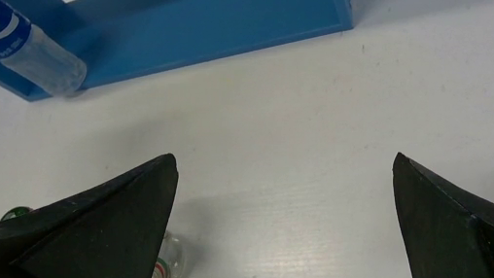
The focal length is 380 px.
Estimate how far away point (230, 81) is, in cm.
47.1
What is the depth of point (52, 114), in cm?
55.3
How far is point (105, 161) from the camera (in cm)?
47.6
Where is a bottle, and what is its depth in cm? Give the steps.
Pixel: (9, 38)
Endpoints: (8, 67), (36, 26)
Apparent span = √((36 - 8)² + (67 - 26)²) = 50 px
Real span ≈ 6.2 cm
Distance from the camera = focal length · real span / apparent span = 380 · 6.2 / 50 = 47.1 cm
